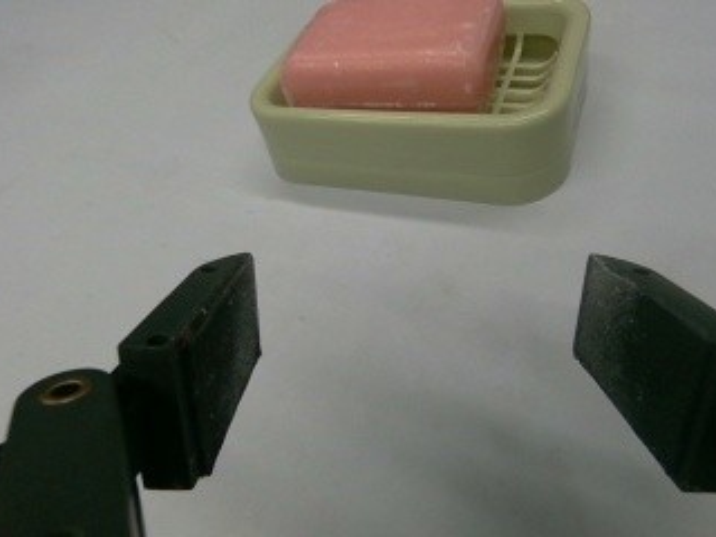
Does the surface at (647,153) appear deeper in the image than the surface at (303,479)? yep
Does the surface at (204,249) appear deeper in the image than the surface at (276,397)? yep
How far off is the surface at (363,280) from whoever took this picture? 16.6 centimeters
